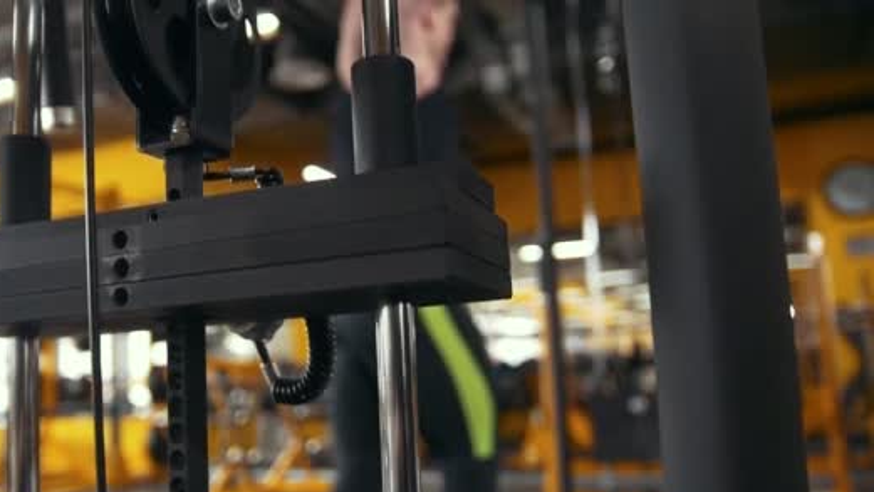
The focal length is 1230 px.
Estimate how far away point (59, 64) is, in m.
0.95
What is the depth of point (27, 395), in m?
0.91
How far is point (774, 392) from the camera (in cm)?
77.5
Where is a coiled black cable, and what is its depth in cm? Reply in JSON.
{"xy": [312, 368], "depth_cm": 89.0}
